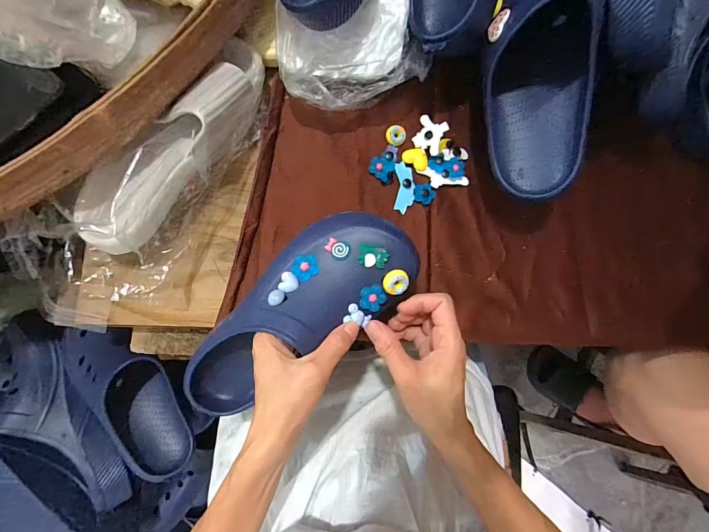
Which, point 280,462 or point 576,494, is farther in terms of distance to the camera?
point 576,494

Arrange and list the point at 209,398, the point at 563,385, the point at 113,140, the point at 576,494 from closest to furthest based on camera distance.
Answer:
the point at 113,140, the point at 209,398, the point at 563,385, the point at 576,494

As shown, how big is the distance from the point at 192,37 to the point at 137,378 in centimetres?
46.3

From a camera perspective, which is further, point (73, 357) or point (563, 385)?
point (563, 385)

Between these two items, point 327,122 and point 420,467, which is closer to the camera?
point 420,467

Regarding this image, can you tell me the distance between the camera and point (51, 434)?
0.485m

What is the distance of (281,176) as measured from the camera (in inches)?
16.92

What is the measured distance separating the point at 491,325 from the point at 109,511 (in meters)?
0.560

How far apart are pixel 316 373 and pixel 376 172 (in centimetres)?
25.3

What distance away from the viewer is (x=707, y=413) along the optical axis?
1.472 ft

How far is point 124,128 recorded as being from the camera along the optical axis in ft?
1.087

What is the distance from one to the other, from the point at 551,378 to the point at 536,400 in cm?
14.2

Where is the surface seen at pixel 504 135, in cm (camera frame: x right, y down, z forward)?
(16.6, -14.4, 39.7)

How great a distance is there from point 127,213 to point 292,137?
19.7cm

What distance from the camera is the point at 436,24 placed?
384 mm

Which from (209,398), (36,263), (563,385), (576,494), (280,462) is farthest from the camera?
(576,494)

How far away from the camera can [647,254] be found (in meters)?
0.463

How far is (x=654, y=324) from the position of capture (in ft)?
1.501

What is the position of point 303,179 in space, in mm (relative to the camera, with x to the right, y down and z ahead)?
(-60, -104, 435)

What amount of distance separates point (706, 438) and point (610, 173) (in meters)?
0.362

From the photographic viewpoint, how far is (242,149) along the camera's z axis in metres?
0.429

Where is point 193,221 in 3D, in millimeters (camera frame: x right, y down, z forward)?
(-181, -50, 407)

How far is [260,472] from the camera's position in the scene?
0.912ft
